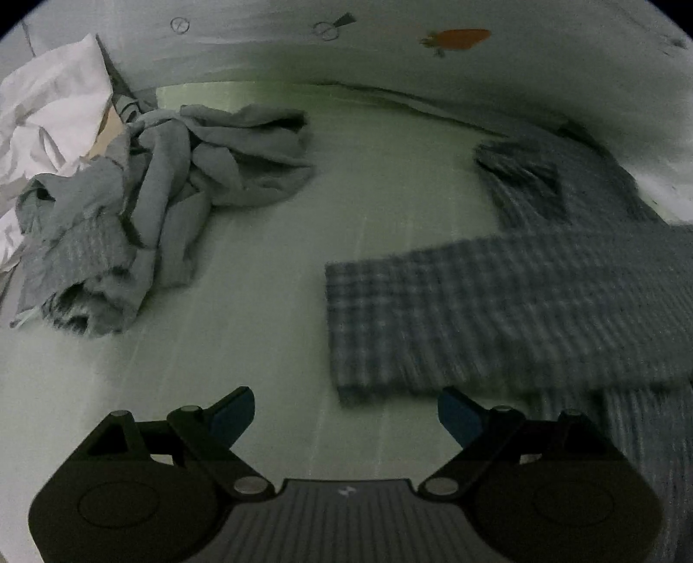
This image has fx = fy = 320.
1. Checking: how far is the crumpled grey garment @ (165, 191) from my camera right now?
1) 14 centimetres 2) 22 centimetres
2) 22 centimetres
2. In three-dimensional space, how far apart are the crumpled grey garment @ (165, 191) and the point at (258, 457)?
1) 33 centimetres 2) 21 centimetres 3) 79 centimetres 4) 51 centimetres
2) 21 centimetres
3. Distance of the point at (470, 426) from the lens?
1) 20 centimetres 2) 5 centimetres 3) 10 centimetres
3) 10 centimetres
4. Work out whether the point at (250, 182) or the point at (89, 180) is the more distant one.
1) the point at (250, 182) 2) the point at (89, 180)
1) the point at (250, 182)
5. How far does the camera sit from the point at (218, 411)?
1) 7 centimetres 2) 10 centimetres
2) 10 centimetres
